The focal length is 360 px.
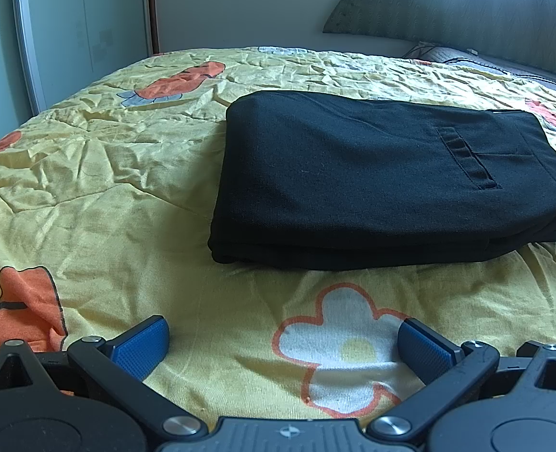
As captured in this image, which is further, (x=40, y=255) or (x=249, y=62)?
(x=249, y=62)

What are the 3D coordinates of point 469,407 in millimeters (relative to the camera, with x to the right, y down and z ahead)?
(38, 36, 58)

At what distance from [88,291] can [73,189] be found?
4.54 inches

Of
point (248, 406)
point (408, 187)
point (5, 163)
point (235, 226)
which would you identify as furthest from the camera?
point (5, 163)

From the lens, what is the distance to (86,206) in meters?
0.221

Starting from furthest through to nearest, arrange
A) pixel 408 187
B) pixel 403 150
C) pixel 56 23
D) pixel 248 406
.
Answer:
1. pixel 56 23
2. pixel 403 150
3. pixel 408 187
4. pixel 248 406

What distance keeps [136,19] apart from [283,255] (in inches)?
57.83

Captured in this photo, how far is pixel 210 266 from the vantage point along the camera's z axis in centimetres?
17.6

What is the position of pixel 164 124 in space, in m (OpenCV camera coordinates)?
(-0.112, -0.100, 0.333)

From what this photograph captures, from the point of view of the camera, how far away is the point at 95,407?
60 mm

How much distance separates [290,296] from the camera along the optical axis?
0.528ft

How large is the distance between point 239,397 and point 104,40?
1.294 m

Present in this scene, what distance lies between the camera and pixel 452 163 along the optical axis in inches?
8.70

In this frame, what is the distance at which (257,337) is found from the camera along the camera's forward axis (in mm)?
145

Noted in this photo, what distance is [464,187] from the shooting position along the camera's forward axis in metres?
0.193

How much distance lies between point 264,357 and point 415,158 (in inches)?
6.24

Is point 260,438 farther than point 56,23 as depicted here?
No

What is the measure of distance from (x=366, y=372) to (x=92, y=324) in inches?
4.77

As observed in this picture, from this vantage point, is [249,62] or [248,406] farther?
[249,62]

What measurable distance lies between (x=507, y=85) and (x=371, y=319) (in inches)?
28.18

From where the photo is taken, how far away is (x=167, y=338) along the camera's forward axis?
0.461 ft

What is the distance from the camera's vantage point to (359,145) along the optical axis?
0.215m

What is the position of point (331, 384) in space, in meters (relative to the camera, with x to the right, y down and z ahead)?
(0.020, 0.060, 0.127)
